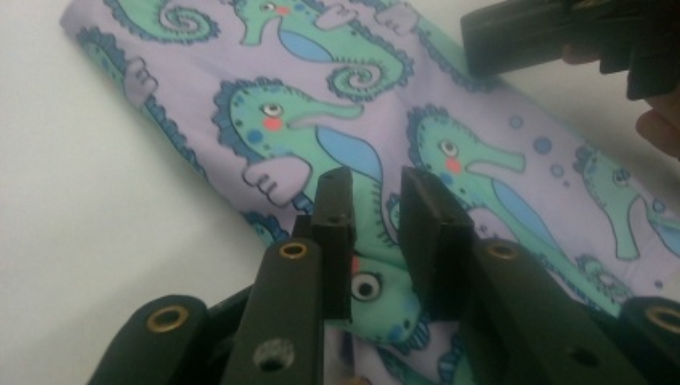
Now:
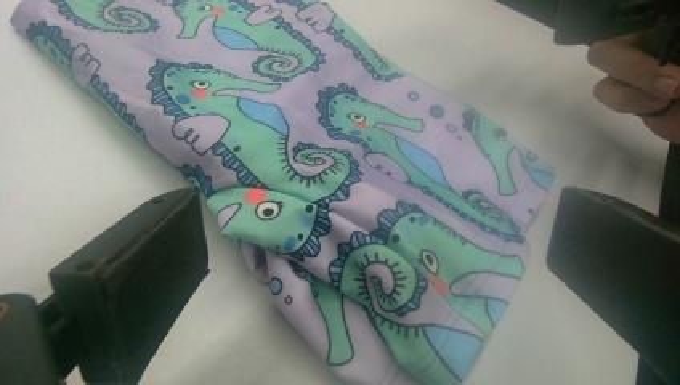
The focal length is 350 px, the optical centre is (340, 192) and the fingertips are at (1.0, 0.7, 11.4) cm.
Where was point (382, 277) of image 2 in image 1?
out of view
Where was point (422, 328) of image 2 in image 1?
out of view
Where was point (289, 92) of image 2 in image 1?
[374, 116]
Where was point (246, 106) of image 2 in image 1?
[326, 140]
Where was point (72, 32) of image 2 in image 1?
[128, 43]
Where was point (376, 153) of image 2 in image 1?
[476, 207]
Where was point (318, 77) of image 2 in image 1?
[406, 95]
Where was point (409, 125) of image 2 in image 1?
[508, 162]
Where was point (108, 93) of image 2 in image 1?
[165, 120]
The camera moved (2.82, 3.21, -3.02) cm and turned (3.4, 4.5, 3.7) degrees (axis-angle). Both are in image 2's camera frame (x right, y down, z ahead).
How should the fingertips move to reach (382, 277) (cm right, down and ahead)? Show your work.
In image 1: out of view, so can't triangulate
Depth by eye ≈ 12.2 cm
Right of the camera = (x − centre x) × depth / focal length = (382 − 340) × 12.2 / 350 = 1.5 cm
Down from the camera = (y − centre y) × depth / focal length = (277 − 192) × 12.2 / 350 = 3.0 cm
Offset = (right, down, depth) − fingertips = (1.5, 3.0, 12.2) − (1.0, 0.7, 11.4) = (0.5, 2.3, 0.8) cm
Between the fingers? no
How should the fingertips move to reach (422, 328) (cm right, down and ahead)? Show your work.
In image 1: out of view, so can't triangulate
Depth by eye ≈ 12.4 cm
Right of the camera = (x − centre x) × depth / focal length = (422 − 340) × 12.4 / 350 = 2.9 cm
Down from the camera = (y − centre y) × depth / focal length = (328 − 192) × 12.4 / 350 = 4.8 cm
Offset = (right, down, depth) − fingertips = (2.9, 4.8, 12.4) − (1.0, 0.7, 11.4) = (1.9, 4.1, 1.0) cm
Between the fingers? no
